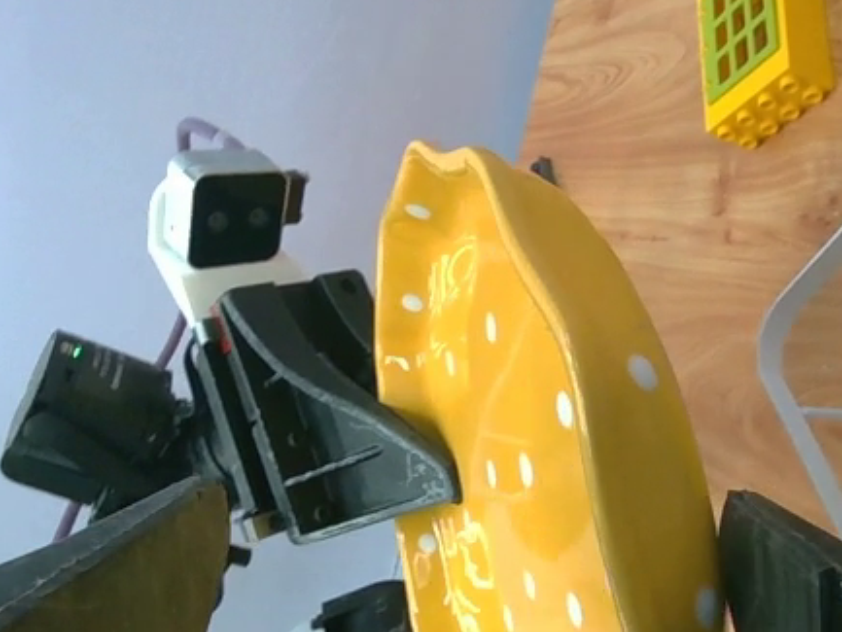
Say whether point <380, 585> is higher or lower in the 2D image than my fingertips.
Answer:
Lower.
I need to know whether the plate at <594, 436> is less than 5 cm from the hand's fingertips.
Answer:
Yes.
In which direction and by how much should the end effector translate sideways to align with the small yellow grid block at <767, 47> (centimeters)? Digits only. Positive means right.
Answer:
+14.0
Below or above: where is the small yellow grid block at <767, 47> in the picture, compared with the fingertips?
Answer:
Above.
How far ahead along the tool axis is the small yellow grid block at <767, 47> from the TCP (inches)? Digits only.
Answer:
13.0
